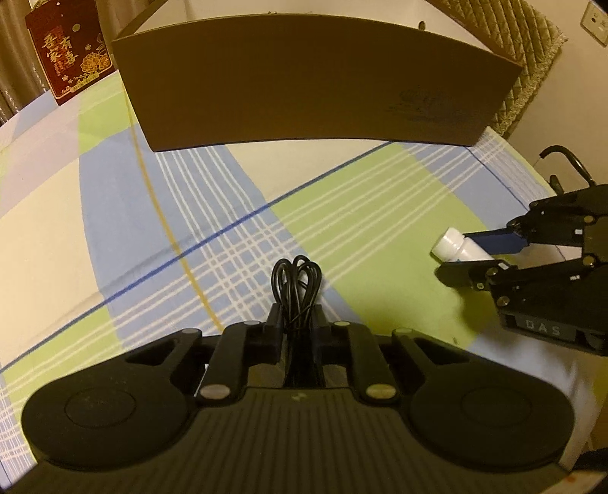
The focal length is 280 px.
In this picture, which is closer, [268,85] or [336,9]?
[268,85]

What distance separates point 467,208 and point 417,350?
0.197 m

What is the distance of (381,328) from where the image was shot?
17.2cm

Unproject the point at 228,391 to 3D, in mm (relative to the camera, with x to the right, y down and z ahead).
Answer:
(-17, 36, 60)

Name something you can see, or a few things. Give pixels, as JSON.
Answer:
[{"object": "red gift box", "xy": [70, 53]}, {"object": "coiled black cable", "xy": [298, 281]}]

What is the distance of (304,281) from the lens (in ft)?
0.573

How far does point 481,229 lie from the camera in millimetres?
214

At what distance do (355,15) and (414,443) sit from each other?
0.466 metres

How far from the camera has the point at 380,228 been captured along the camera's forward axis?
207mm

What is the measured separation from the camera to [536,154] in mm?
564

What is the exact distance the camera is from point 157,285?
0.175 meters

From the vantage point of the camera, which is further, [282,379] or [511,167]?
[511,167]

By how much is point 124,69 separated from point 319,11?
11.97 inches

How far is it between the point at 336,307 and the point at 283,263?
44 mm

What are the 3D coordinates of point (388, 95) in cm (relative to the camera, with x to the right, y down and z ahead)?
(7.2, -12.1, 20.2)

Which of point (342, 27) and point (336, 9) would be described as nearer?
point (342, 27)

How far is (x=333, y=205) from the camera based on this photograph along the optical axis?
21.4 cm

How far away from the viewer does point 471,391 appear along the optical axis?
0.174 ft
